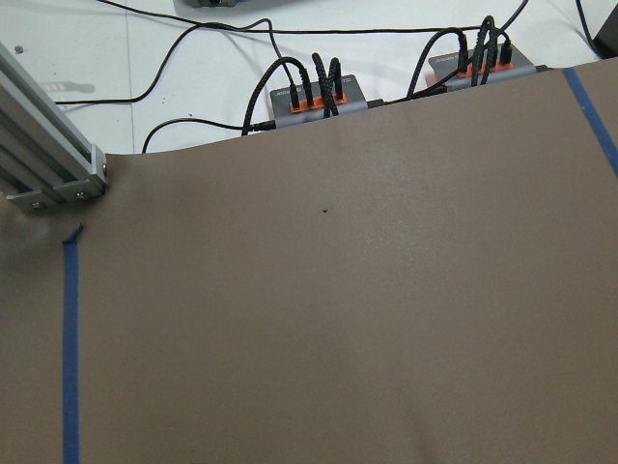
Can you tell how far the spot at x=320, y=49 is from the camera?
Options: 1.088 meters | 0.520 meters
0.520 meters
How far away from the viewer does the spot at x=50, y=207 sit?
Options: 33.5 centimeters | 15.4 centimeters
33.5 centimeters
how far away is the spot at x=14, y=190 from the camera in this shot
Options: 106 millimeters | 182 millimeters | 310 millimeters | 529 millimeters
310 millimeters
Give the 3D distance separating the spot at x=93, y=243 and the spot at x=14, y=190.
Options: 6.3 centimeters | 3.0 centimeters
6.3 centimeters
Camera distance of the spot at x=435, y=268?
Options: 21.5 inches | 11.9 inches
11.9 inches
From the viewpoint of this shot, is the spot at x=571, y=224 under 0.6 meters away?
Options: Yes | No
Yes
